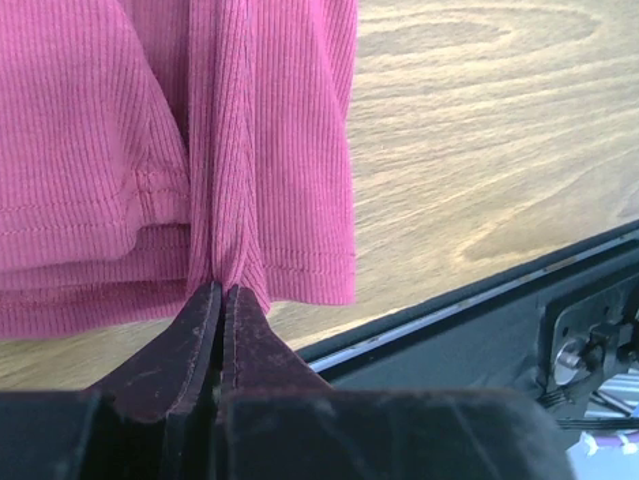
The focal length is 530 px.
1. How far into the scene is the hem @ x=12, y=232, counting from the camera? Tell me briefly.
The hem @ x=12, y=232 lies at roughly 13.5 centimetres from the camera.
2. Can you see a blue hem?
Nope.
